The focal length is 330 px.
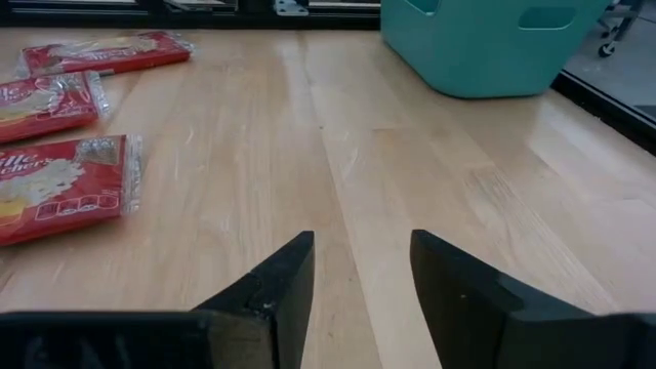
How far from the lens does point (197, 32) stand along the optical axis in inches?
19.48

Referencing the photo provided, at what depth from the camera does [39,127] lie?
0.870 ft

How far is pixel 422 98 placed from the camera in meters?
0.366

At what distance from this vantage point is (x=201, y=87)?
0.356 m

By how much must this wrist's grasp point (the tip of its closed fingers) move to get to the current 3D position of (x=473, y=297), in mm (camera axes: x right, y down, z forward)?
(19, 4, -41)

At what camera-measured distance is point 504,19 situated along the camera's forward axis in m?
0.302

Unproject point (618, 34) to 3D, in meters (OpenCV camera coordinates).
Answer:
(2.790, -1.466, 3.171)

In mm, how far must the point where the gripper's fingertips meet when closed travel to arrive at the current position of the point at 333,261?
90

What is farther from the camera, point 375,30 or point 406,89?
point 375,30

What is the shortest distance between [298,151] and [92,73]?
0.248 meters

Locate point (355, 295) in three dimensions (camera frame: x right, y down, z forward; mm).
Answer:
(14, 59, 179)

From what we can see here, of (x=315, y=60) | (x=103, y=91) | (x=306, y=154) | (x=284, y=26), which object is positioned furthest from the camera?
(x=284, y=26)

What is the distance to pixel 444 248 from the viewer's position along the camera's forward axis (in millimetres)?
89

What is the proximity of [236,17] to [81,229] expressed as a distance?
416 millimetres

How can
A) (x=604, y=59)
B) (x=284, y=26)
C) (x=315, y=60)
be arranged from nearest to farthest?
1. (x=315, y=60)
2. (x=284, y=26)
3. (x=604, y=59)

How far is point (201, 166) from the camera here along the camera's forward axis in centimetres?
25.5

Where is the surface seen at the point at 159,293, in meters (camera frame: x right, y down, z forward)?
(-0.090, 0.057, 0.174)

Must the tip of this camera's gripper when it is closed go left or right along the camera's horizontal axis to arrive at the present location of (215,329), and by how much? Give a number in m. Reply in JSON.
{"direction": "left", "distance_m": 0.023}

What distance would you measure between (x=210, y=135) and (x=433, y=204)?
7.60 inches

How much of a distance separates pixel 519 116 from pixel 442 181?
0.522 feet

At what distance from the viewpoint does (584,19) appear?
315 mm

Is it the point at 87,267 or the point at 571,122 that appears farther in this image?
the point at 571,122

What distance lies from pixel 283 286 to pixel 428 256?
0.042 meters

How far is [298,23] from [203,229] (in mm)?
426

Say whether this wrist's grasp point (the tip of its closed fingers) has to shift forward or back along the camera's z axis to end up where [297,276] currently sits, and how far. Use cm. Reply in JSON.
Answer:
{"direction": "back", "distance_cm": 3.5}

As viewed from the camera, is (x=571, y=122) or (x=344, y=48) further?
(x=344, y=48)

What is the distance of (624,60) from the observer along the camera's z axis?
3012mm
